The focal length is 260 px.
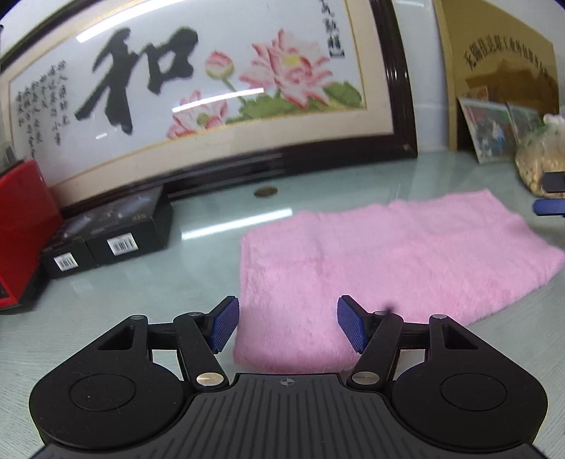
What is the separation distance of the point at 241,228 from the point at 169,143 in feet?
0.624

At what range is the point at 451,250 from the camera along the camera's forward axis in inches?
8.04

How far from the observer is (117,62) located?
0.926ft

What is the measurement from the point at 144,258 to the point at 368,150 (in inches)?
14.17

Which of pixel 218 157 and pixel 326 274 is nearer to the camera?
pixel 326 274

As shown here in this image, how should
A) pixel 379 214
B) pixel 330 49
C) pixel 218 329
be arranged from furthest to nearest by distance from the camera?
pixel 330 49
pixel 379 214
pixel 218 329

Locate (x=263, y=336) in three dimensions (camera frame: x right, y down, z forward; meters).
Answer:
(-0.017, 0.064, 0.165)

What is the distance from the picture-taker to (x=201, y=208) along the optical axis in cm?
35.8

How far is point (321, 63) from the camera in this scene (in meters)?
0.338

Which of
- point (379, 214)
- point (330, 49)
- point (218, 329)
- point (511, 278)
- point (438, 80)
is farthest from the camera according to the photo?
point (438, 80)

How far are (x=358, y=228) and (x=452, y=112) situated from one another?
0.400m

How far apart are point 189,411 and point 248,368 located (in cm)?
11.8

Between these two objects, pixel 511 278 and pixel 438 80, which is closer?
pixel 511 278

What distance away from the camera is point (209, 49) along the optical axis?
307mm

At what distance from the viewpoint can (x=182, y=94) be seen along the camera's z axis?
0.328 m

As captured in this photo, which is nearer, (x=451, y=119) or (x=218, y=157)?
(x=218, y=157)

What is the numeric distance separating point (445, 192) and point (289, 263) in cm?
25.8

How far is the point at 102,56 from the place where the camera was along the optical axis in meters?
0.269

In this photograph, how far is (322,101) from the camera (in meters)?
0.363

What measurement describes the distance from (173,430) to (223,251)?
0.242 meters

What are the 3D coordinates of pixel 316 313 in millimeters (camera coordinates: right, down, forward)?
(19, 50, 174)

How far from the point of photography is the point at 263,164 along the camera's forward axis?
38.4cm

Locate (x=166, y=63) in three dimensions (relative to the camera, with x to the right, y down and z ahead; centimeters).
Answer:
(-18.5, -26.7, 30.3)
